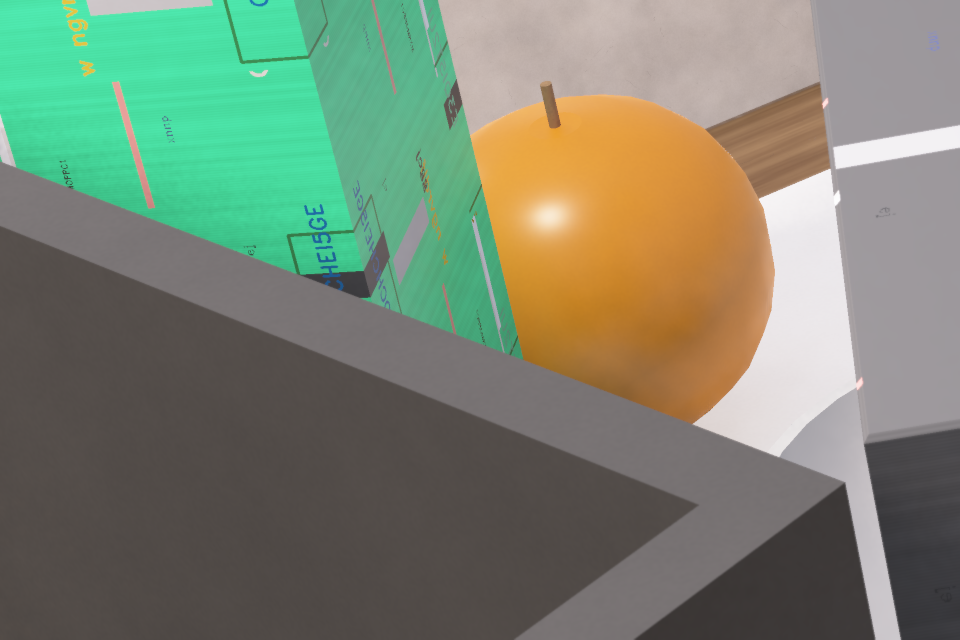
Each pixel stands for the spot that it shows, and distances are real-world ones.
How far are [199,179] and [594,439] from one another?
281mm

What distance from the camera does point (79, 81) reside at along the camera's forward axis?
71.9cm

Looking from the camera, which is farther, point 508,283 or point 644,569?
point 508,283

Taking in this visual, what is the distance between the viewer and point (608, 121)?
0.839 meters

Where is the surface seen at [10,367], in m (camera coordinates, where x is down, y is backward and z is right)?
(0.007, -0.550, -0.065)

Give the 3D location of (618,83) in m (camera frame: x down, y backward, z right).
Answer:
(-0.142, -2.373, 0.083)

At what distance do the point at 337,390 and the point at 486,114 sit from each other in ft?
6.108

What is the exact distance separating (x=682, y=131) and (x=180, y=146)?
0.155m

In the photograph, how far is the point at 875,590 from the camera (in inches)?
30.78

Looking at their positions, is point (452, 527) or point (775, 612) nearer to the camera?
point (775, 612)

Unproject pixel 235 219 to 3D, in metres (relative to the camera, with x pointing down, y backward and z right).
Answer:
(-0.019, -0.728, -0.045)

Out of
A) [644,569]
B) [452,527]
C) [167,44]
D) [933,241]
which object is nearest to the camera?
[644,569]

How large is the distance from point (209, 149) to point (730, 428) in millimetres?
185

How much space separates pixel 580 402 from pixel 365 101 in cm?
27.8

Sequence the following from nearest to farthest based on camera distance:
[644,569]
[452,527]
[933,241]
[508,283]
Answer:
1. [644,569]
2. [452,527]
3. [933,241]
4. [508,283]

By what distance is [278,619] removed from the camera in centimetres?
52.7

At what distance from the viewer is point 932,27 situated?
1.847 feet

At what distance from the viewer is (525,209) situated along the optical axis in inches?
32.45

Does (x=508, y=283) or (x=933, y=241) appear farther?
(x=508, y=283)

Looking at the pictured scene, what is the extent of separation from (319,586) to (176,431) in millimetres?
29

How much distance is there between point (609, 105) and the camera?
0.847m

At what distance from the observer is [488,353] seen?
47.5 cm

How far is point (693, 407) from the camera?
2.761 ft
